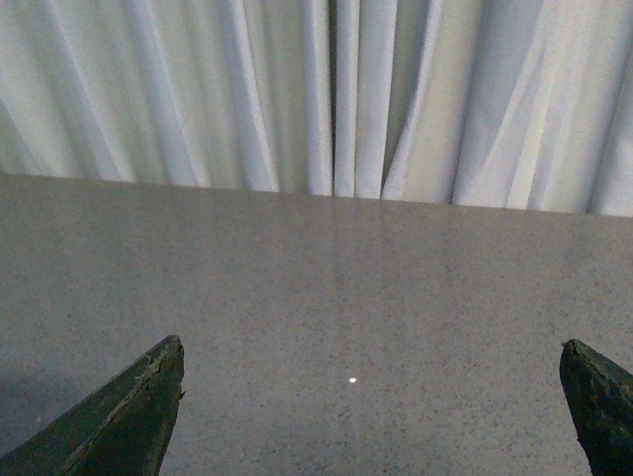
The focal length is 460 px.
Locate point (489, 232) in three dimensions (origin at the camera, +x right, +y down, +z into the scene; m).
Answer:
(0.224, -0.007, 0.580)

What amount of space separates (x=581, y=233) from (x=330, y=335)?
0.361m

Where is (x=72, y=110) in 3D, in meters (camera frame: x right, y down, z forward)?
(-0.398, -0.208, 0.759)

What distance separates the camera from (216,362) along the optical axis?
413 mm

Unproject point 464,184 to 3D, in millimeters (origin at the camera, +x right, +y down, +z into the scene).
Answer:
(205, -73, 623)

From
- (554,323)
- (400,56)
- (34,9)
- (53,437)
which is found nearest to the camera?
(53,437)

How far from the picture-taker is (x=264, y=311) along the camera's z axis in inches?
18.57

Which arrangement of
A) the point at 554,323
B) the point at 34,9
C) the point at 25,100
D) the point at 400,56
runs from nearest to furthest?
1. the point at 554,323
2. the point at 400,56
3. the point at 34,9
4. the point at 25,100

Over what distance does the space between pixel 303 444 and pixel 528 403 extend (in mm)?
181

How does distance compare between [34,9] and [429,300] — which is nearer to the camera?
[429,300]

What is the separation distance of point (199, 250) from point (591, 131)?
1.711ft

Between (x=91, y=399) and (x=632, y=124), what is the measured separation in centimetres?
62.9

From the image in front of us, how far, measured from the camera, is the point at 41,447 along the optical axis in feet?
0.219

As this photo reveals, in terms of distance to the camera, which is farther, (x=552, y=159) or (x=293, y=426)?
(x=552, y=159)

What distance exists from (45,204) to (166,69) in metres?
0.289

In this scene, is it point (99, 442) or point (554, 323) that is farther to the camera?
point (554, 323)

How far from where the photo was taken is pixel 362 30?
0.542m

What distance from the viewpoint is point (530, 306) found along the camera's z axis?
451mm

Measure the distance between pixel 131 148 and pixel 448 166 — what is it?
1.694 ft

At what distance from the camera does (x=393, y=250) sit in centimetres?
56.0

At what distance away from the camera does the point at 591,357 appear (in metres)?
0.087

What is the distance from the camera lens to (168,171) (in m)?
0.773

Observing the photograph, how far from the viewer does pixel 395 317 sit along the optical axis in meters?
0.452
